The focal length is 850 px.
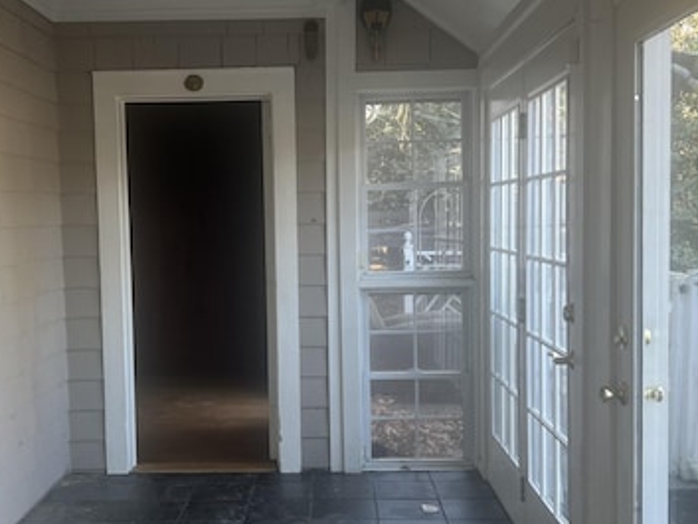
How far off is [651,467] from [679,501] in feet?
0.45

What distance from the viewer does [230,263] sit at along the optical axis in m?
7.82

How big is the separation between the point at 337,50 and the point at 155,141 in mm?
3586

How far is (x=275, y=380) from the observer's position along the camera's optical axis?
468 cm

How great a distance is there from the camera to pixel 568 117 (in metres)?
2.90

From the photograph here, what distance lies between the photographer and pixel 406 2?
14.9 ft

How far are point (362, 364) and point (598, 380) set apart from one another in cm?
219

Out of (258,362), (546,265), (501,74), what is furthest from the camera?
(258,362)

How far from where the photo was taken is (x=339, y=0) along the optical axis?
4503mm

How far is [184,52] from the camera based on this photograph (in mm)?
4588

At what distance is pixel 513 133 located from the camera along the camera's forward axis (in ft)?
12.6

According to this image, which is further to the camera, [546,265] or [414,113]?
[414,113]

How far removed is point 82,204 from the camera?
4597 mm

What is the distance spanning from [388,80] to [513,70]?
100 cm

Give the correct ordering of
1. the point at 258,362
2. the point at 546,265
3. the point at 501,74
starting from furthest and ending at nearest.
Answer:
the point at 258,362 → the point at 501,74 → the point at 546,265

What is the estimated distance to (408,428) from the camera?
187 inches

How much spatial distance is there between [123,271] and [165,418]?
5.67 ft

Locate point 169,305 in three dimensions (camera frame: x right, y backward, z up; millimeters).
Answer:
(-1681, -7803, -408)

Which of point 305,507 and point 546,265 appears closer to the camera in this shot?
point 546,265

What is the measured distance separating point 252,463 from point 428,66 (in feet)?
7.92

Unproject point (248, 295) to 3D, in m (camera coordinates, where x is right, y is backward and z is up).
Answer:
(-0.94, -7.83, -0.32)

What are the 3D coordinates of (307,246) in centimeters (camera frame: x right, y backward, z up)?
(-23, -464, 8)
